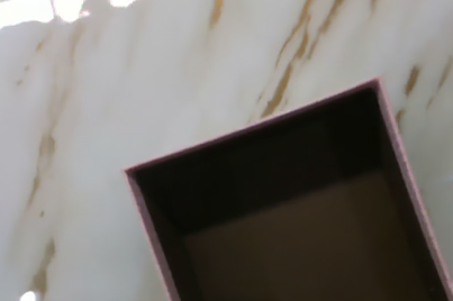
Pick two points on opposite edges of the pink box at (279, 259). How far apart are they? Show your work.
Actual span ~ 14.3 cm
Endpoints: (171, 299), (423, 208)
Span in pixels = sqrt((423 - 171)**2 + (299 - 208)**2) = 268 px
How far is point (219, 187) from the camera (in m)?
0.333
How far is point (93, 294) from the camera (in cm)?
33.6
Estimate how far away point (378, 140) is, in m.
0.329
